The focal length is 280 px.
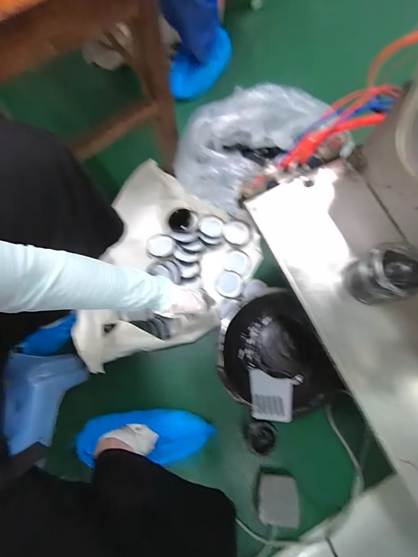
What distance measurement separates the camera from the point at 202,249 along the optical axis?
2.252ft

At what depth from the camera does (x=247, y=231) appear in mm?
697

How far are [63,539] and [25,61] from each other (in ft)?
1.848

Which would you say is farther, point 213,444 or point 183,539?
point 213,444

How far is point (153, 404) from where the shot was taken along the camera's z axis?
2.172 feet

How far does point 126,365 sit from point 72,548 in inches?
14.35

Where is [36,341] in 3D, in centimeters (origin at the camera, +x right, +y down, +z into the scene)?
(-33.1, 12.2, 54.5)

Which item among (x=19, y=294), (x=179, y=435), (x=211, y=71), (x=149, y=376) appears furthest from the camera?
(x=211, y=71)

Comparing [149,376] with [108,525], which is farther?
[149,376]

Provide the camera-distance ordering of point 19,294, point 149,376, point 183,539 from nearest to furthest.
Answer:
point 19,294
point 183,539
point 149,376

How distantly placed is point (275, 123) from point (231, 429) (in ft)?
2.390

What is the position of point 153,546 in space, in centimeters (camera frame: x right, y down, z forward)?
(-6.9, 33.1, 35.1)

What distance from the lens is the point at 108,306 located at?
38.2 centimetres

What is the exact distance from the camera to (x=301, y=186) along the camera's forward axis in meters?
0.407

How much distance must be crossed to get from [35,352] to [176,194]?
465 mm

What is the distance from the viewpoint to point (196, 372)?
696 mm

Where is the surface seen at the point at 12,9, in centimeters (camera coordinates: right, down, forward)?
(-19.1, -26.2, 27.7)

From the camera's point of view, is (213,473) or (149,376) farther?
(149,376)

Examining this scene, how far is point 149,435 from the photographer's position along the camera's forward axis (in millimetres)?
539

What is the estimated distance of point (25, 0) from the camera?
0.915ft

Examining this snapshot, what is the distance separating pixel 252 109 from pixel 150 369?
2.213ft

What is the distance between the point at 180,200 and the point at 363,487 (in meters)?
0.762

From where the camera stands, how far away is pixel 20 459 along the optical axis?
34.3cm
